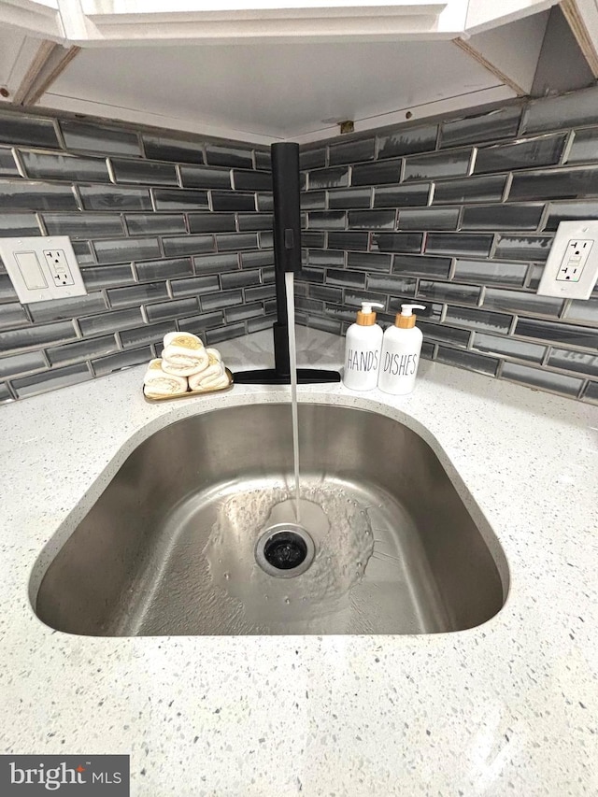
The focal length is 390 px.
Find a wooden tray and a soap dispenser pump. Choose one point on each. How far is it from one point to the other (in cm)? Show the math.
Wooden tray: pixel (189, 392), depth: about 83.7 cm
Soap dispenser pump: pixel (401, 352), depth: about 79.2 cm
Offset across the image: about 44.9 cm
Depth offset = 83.7 - 79.2 = 4.5 cm
Total distance = sqrt(offset across the image^2 + depth offset^2) = sqrt(44.9^2 + 4.5^2) = 45.1 cm
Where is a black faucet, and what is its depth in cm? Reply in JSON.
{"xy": [283, 266], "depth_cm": 75.9}
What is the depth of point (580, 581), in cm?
47.1
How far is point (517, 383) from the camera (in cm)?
85.4
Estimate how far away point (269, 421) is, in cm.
89.5
